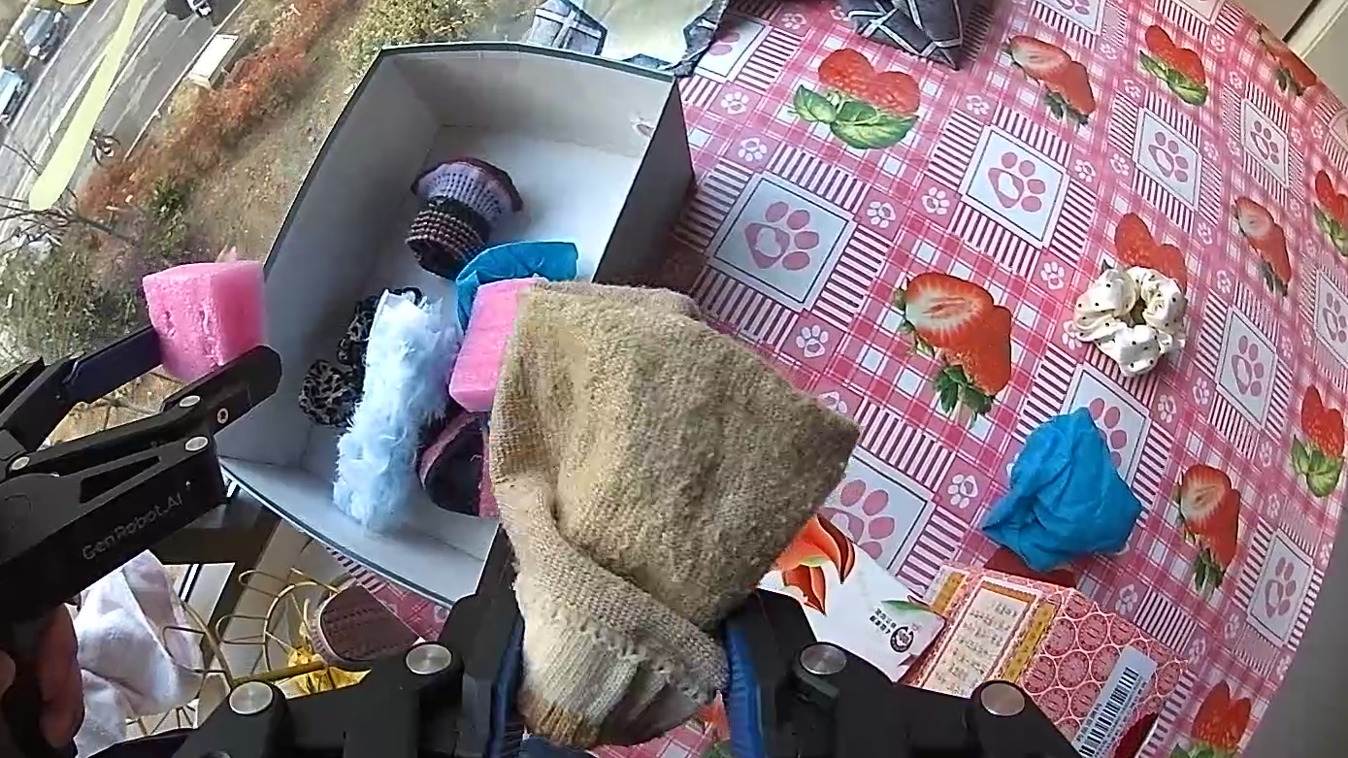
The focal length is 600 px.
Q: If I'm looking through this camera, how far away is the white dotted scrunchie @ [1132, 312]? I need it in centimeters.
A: approx. 26.8 cm
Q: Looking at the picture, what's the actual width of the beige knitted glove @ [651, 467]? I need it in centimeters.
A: approx. 4.9 cm
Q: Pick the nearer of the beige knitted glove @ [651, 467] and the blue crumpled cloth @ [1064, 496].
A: the beige knitted glove
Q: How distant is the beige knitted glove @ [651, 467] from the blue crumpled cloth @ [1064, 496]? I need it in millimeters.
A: approx. 268 mm
